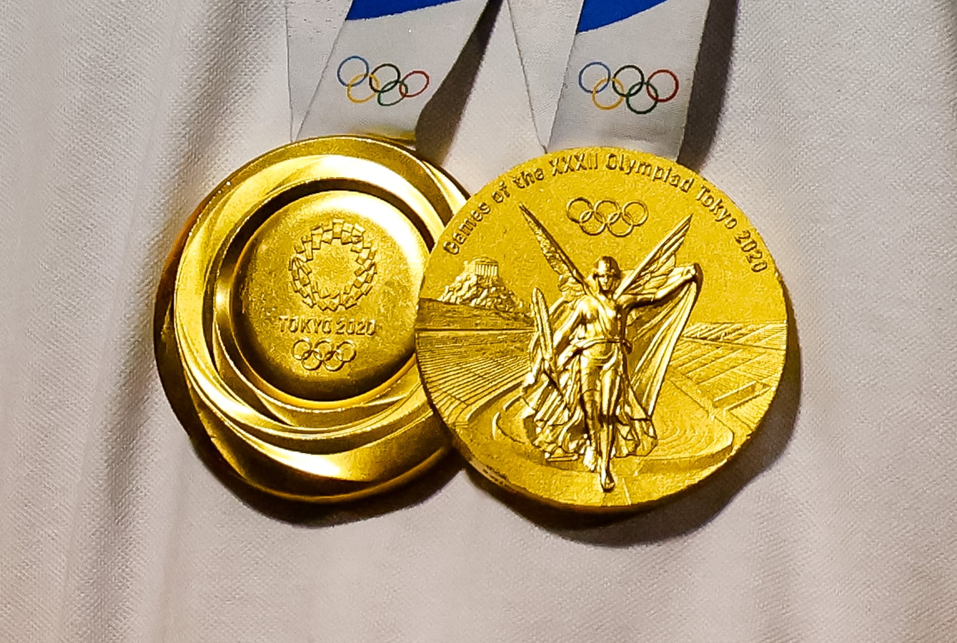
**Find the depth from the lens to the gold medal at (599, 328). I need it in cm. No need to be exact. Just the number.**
34

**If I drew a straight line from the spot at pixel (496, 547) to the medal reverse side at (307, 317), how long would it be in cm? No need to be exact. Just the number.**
7

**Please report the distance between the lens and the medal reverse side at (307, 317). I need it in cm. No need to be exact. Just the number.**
36

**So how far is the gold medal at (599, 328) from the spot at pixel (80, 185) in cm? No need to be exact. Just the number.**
14

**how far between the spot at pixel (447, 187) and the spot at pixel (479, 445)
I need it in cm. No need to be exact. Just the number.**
6

